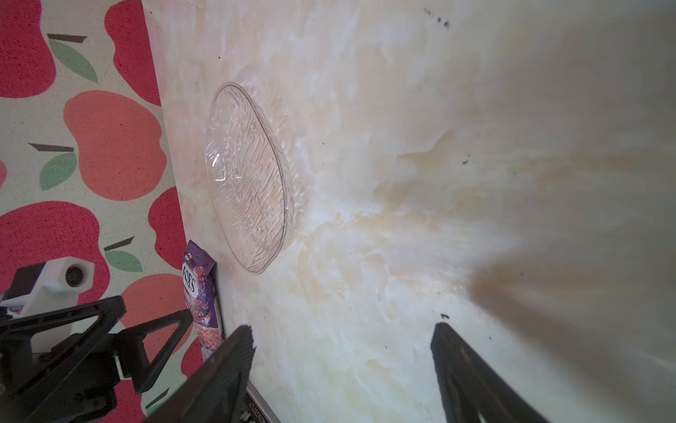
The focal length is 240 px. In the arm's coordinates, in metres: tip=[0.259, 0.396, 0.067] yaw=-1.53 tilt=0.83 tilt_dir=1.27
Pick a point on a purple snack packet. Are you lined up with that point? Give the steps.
Purple snack packet: at (198, 263)
Spot straight below the gripper: (404, 286)
Gap right in the picture ≈ -0.366 m
Gap up in the picture ≈ -0.107 m (measured parallel to the ground, though from here the point appears above the landing spot)
Picture right, in the arm's axes = (cos(yaw), sin(yaw)) = (cos(-1.53), sin(-1.53)) = (0.041, -0.999)
Picture up, in the arm's axes = (-sin(yaw), cos(yaw)) = (0.999, 0.041)
Move = gap right × picture right + gap up × picture up = -0.366 × (0.041, -0.999) + (-0.107) × (0.999, 0.041) = (-0.122, 0.361) m
Goal = tip + move = (0.259, 0.396) + (-0.122, 0.361) = (0.137, 0.757) m
Length of the move = √((-0.122)² + 0.361²) = 0.381 m
Lined up (within 0.02 m)? 0.381 ≥ 0.02, so no
